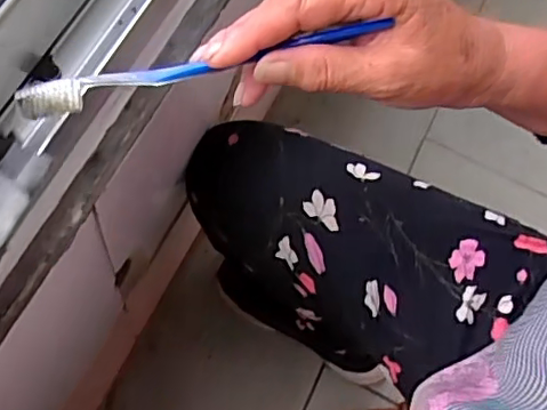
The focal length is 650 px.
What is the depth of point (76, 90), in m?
0.295
